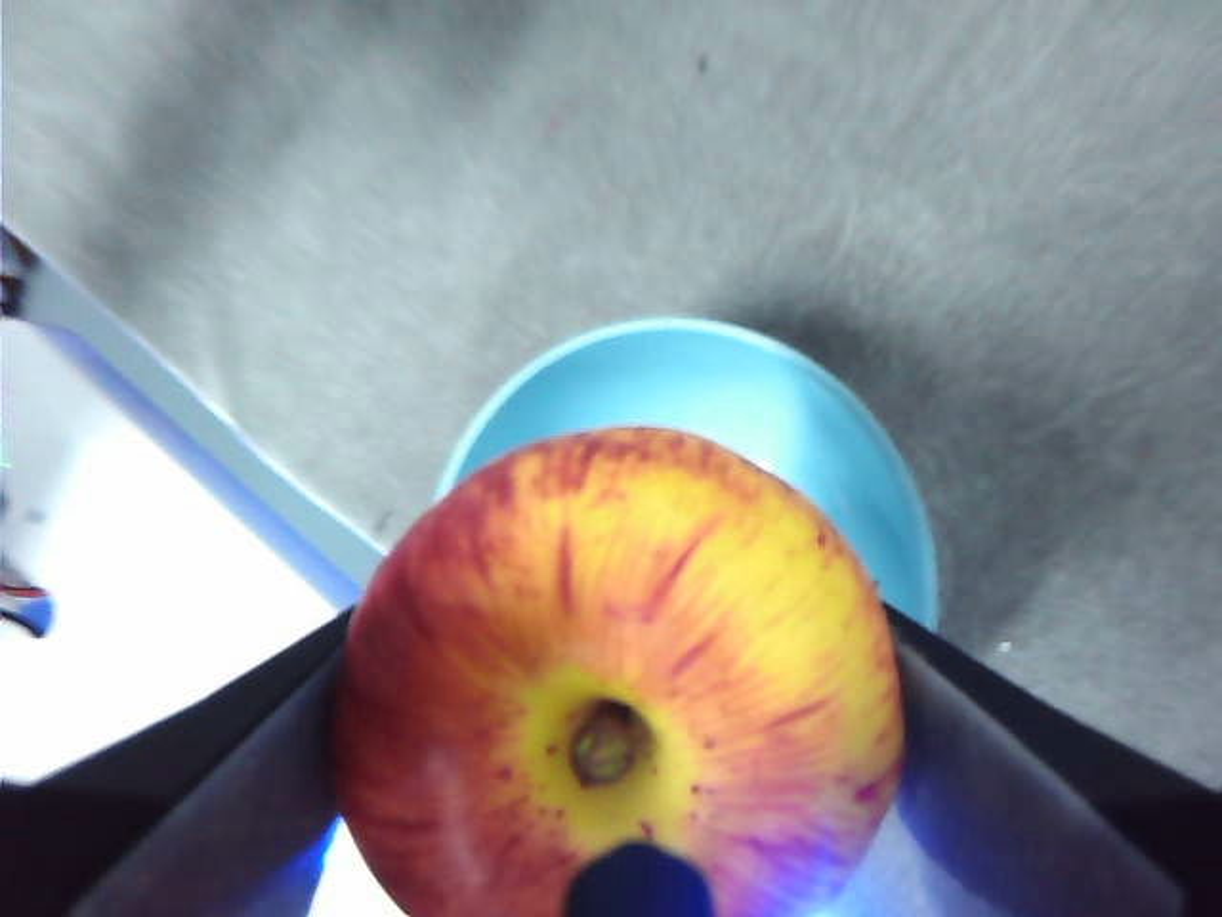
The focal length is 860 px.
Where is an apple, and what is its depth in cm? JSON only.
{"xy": [621, 640], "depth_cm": 9.0}
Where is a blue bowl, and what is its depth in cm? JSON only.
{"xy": [715, 381], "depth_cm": 21.4}
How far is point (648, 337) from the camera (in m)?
0.199
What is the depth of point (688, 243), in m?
0.254
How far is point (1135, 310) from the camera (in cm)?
21.4
